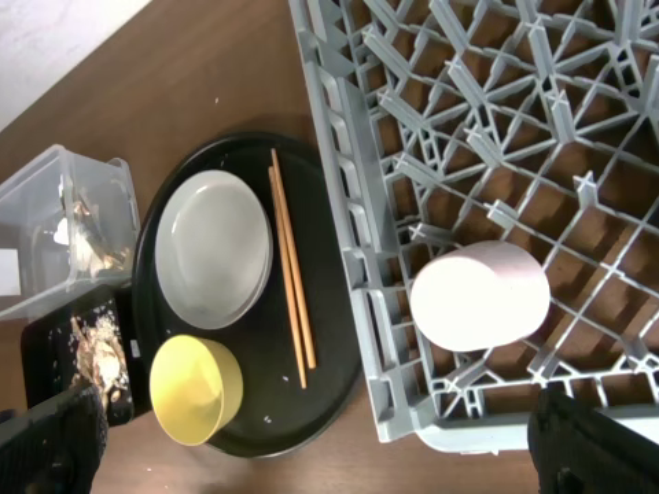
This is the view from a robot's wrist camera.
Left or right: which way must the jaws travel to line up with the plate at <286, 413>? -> Pretty sure it's left.
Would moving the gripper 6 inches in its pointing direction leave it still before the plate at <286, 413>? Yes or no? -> Yes
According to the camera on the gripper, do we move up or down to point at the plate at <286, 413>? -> The answer is down.
